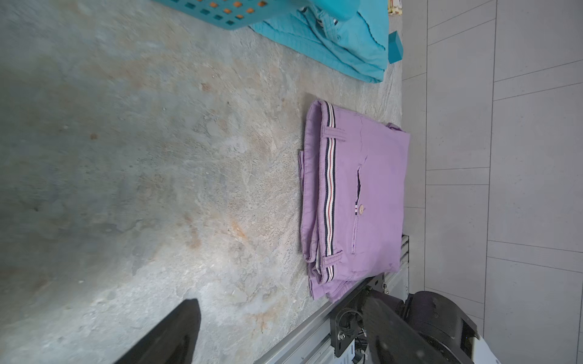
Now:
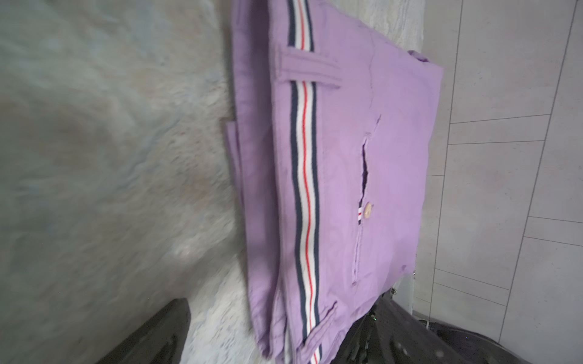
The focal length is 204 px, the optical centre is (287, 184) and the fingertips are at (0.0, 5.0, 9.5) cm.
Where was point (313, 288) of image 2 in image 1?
[330, 232]
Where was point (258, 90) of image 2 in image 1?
[314, 140]
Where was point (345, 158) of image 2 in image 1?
[347, 172]
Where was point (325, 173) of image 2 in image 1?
[338, 176]
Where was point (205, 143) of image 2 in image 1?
[291, 158]
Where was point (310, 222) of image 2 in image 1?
[331, 197]
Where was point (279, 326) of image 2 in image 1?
[314, 245]
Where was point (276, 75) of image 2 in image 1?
[322, 135]
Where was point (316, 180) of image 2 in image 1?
[334, 178]
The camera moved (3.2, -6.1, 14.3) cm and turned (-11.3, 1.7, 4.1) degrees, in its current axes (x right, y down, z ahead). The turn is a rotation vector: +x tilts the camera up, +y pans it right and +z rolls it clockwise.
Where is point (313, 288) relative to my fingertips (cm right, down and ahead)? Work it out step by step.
Match in image 1: (330, 232)
Lens distortion: small
Corrected for the turn = (330, 232) rotated by (11.3, -1.7, -4.1) degrees = (325, 188)
Parallax in y = 188 - 288 = -100 px
Pixels from centre = 188 - 184 = 4 px
Depth = (focal length × move down - pixels from centre × move ahead) / parallax = (204 × (-6.1) - 4 × 14.3) / (-100) = (-1244.4 - 57.2) / (-100) = -1301.6 / (-100) = 13.0 cm
Right of the camera ≈ 1.6 cm
Down from the camera ≈ 6.2 cm
Offset = (right, down, depth) - fingertips = (1.6, 6.2, 13.0) - (0.0, 5.0, 9.5) = (1.6, 1.2, 3.5) cm
Between the fingers? no
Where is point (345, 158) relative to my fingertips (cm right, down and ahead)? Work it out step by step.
Match in image 1: (347, 172)
Lens distortion: small
Corrected for the turn = (347, 172) rotated by (11.3, -1.7, -4.1) degrees = (340, 127)
Parallax in y = 127 - 158 = -31 px
Pixels from centre = 127 - 184 = -57 px
Depth = (focal length × move down - pixels from centre × move ahead) / parallax = (204 × (-6.1) - (-57) × 14.3) / (-31) = (-1244.4 - (-815.1)) / (-31) = -429.3 / (-31) = 13.8 cm
Right of the camera = (x - centre x) × depth / focal length = (345 - 287) × 13.8 / 204 = 3.9 cm
Down from the camera = (y - centre y) × depth / focal length = (158 - 184) × 13.8 / 204 = -1.8 cm
Offset = (right, down, depth) - fingertips = (3.9, -1.8, 13.8) - (0.0, 5.0, 9.5) = (3.9, -6.8, 4.3) cm
Between the fingers? no
